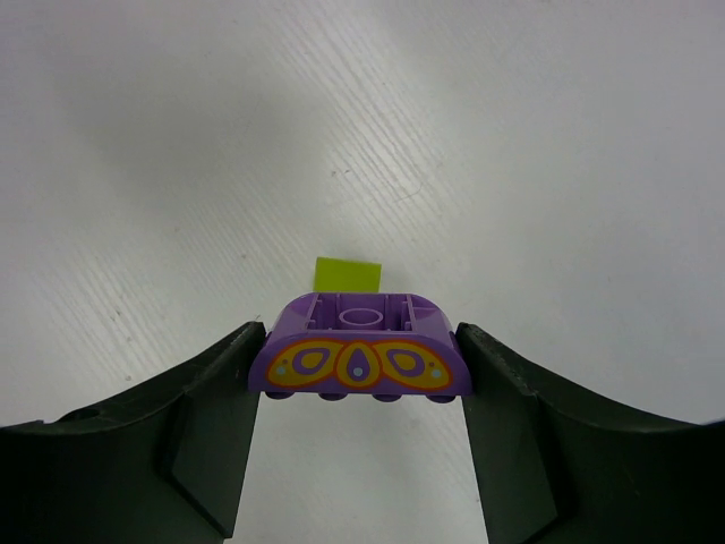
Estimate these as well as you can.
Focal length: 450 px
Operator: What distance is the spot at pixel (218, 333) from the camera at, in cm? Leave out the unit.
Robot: 23.9
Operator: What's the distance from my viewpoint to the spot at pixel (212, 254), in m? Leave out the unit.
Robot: 0.243
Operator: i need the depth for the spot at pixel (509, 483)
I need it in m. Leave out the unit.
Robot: 0.094
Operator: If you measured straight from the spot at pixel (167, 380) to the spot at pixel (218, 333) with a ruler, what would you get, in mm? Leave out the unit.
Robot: 148
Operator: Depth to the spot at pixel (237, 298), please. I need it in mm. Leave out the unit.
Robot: 241
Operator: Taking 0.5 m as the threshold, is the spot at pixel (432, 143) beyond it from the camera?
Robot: No
